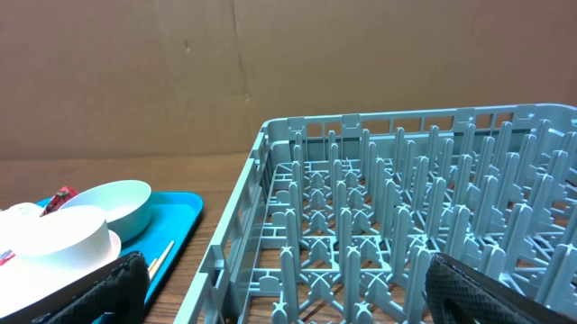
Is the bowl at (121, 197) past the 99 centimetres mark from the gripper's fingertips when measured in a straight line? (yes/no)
No.
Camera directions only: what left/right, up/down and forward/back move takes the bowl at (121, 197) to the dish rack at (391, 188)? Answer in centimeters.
Right by 37.4 centimetres; up by 2.7 centimetres; back by 13.5 centimetres.
